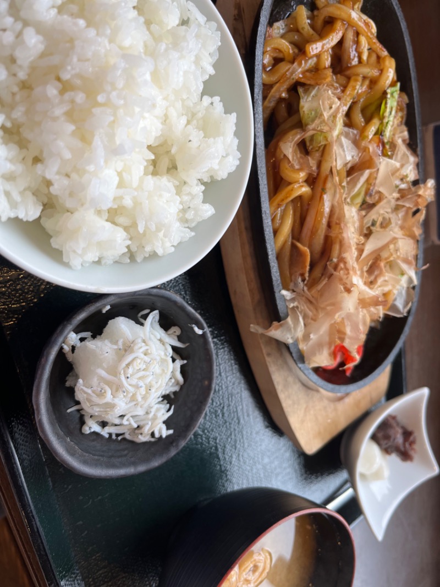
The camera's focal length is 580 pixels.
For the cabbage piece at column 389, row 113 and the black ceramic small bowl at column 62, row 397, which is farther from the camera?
The cabbage piece.
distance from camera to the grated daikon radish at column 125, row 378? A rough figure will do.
Approx. 25 centimetres.
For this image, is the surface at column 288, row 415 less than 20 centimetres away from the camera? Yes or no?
No.
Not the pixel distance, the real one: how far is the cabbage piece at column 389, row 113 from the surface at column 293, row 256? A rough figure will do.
Approx. 10 centimetres.
